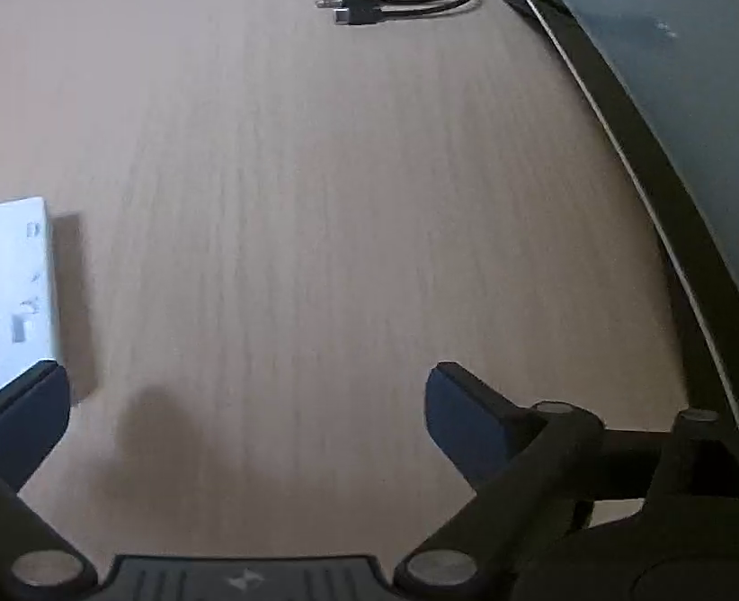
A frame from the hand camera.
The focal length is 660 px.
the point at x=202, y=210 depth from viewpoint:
9.0 in
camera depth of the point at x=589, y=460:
3.4 in
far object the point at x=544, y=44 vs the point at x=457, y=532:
the point at x=544, y=44
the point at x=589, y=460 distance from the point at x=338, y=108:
8.7 in
